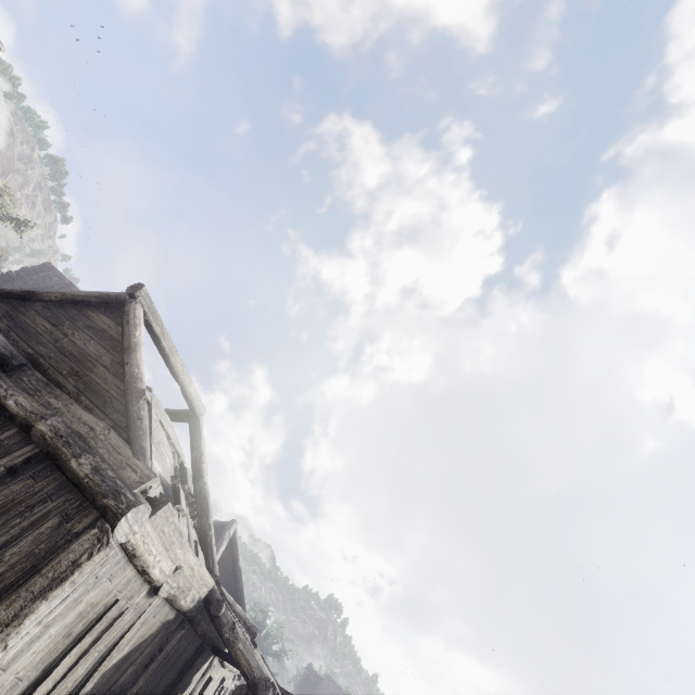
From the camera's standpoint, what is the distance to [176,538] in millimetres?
6367

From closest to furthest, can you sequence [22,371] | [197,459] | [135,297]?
[22,371] < [135,297] < [197,459]

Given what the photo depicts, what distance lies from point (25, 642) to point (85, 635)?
1.48 meters

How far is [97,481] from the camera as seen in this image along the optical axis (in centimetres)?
524

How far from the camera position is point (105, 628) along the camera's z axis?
5676 mm

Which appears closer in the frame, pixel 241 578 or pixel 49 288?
pixel 241 578

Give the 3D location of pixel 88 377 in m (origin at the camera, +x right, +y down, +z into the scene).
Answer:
(-5.22, 0.60, 7.00)

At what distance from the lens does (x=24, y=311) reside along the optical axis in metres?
8.34

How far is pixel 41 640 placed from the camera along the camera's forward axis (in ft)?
15.2

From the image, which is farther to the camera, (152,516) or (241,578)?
(241,578)

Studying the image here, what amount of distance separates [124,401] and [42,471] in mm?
1610

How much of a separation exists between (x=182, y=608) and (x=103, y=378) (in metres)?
5.25

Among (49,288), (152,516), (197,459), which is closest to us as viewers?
(152,516)

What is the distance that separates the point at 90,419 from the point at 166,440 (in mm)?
1634

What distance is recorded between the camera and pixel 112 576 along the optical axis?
5.32 metres

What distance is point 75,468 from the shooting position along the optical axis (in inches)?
211

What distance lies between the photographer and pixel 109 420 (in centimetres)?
632

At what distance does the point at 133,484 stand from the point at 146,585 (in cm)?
229

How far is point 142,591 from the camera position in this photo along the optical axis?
20.3 feet

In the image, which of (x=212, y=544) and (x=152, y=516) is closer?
(x=152, y=516)

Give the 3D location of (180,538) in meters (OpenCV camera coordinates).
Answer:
(-3.12, 3.56, 6.50)

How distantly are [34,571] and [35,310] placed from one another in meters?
6.58

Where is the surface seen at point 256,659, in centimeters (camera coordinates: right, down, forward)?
(-203, 697, 776)
